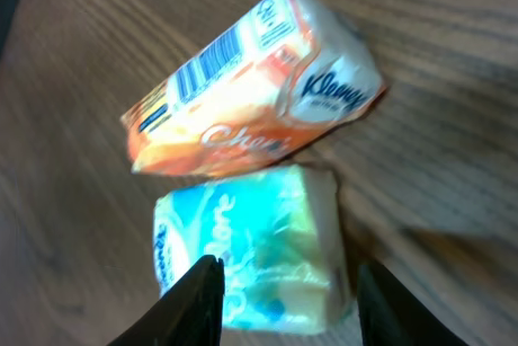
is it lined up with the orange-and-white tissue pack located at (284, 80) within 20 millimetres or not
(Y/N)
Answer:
N
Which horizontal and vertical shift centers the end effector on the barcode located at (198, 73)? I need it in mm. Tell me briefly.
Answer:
It needs 30 millimetres to the left and 44 millimetres up.
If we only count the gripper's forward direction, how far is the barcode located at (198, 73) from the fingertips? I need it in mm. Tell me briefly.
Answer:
Roughly 35 millimetres.
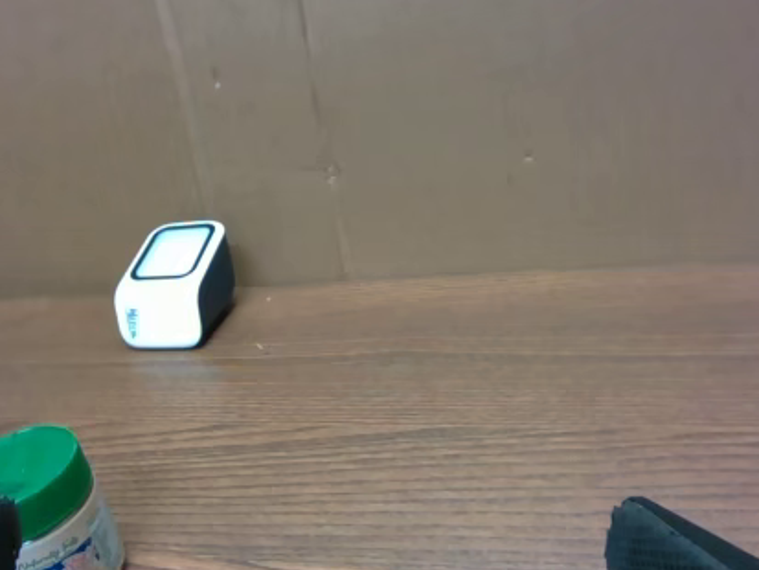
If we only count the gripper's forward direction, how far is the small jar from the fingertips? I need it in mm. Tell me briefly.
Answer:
Roughly 162 millimetres.
